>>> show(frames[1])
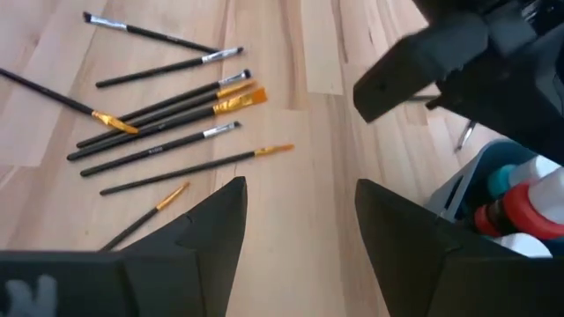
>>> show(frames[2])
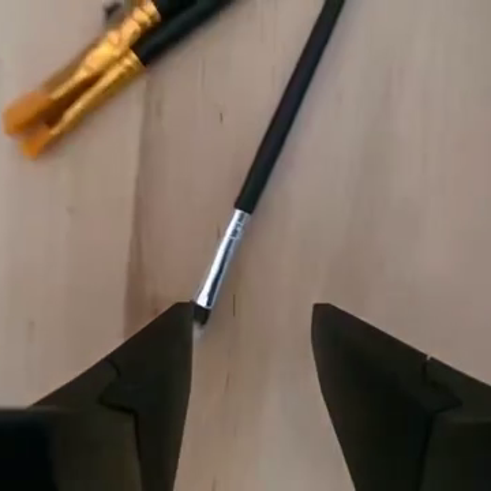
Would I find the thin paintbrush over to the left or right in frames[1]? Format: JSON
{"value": "left"}
